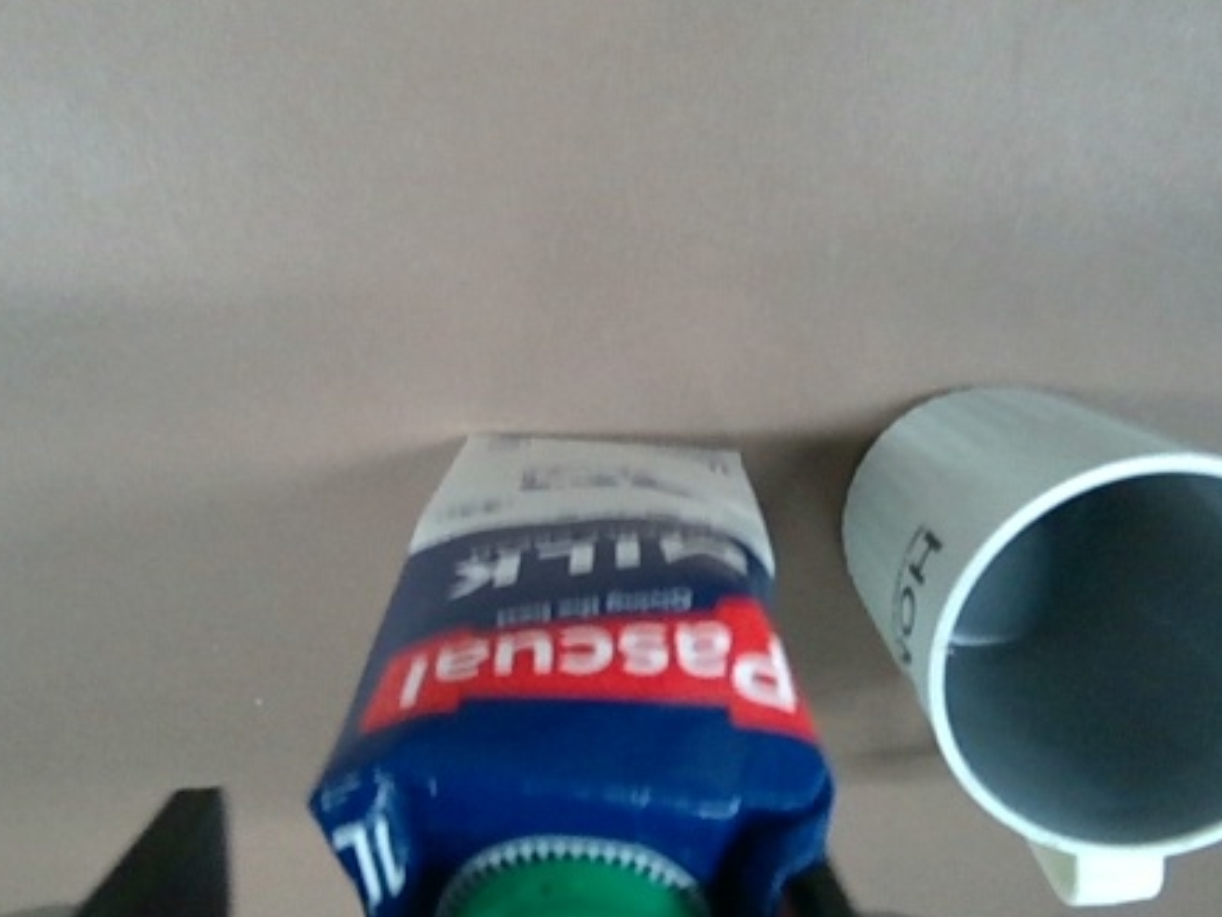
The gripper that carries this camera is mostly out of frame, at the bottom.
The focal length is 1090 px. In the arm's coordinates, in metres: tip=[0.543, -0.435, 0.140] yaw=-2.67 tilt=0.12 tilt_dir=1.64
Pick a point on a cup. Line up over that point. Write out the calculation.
Cup: at (1125, 619)
Spot straight below the gripper: (486, 874)
Gap right in the picture ~ 0.149 m
Gap up in the picture ~ -0.001 m
Picture right, in the arm's axes = (cos(yaw), sin(yaw)) = (cos(-2.67), sin(-2.67)) = (-0.891, -0.454)
Picture up, in the arm's axes = (-sin(yaw), cos(yaw)) = (0.454, -0.891)
Move = gap right * picture right + gap up * picture up = 0.149 * (-0.891, -0.454) + (-0.001) * (0.454, -0.891) = (-0.133, -0.067) m
New position = tip + move = (0.543, -0.435) + (-0.133, -0.067) = (0.410, -0.502) m
Distance to move = sqrt((-0.133)**2 + (-0.067)**2) = 0.149 m
Lined up before the move (within 0.02 m)? 0.149 >= 0.02, so no
